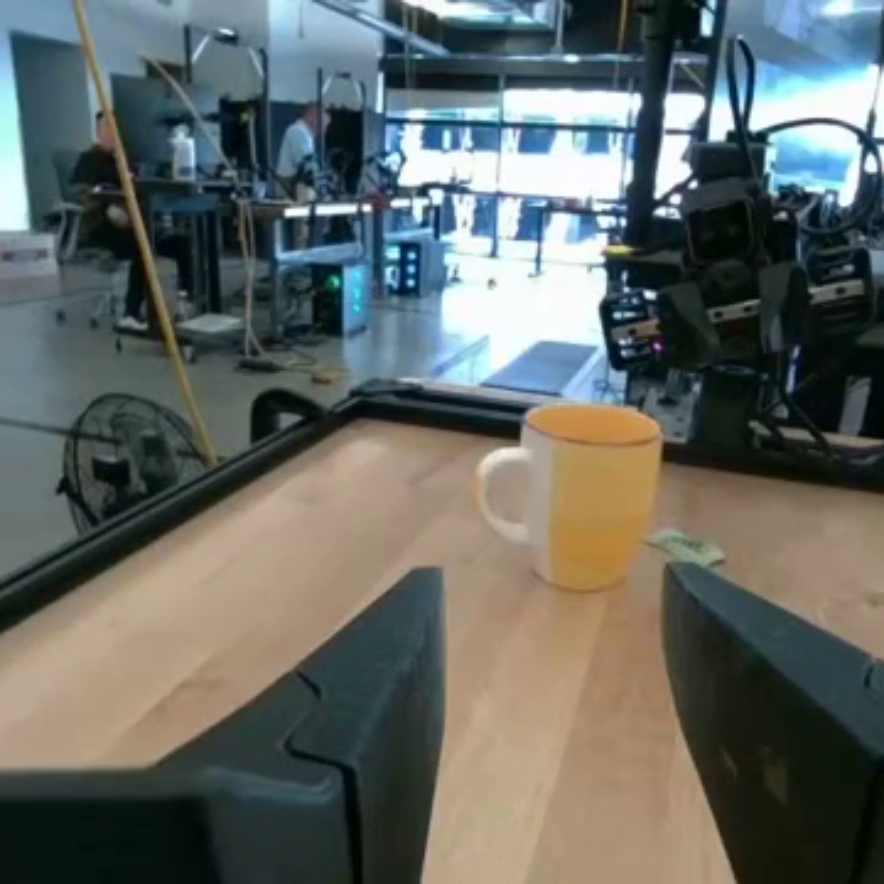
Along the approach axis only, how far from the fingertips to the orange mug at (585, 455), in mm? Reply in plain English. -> Only counting the approach direction, the orange mug at (585, 455) is forward of the fingertip plane by 336 mm.
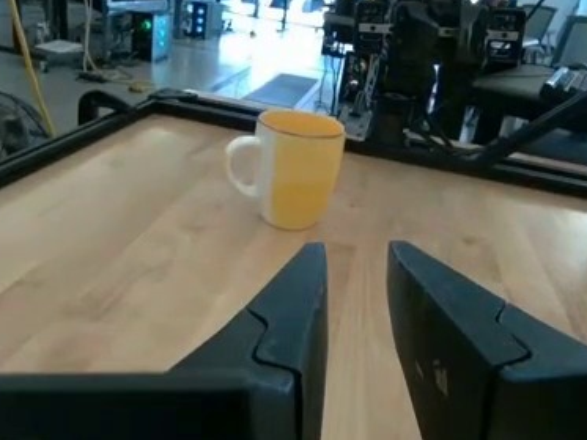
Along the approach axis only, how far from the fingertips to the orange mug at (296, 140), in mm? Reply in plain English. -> Only counting the approach direction, the orange mug at (296, 140) is forward of the fingertip plane by 344 mm.
